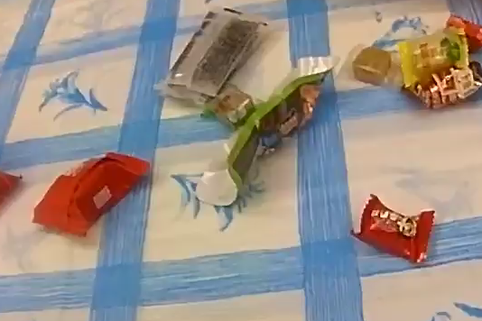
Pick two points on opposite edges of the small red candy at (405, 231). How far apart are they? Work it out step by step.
True span ~ 3.7 cm
Edges: (360, 221), (430, 238)
Span in the image = sqrt((430 - 360)**2 + (238 - 221)**2) = 72 px
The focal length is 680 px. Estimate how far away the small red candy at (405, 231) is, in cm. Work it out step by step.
Distance = focal length * true span / span in the image = 680 * 3.7 / 72 = 34.9 cm
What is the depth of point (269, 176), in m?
0.394
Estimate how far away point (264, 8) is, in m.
0.499
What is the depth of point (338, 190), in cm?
37.9
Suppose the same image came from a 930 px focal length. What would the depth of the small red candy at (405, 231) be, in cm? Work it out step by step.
Distance = focal length * true span / span in the image = 930 * 3.7 / 72 = 47.8 cm
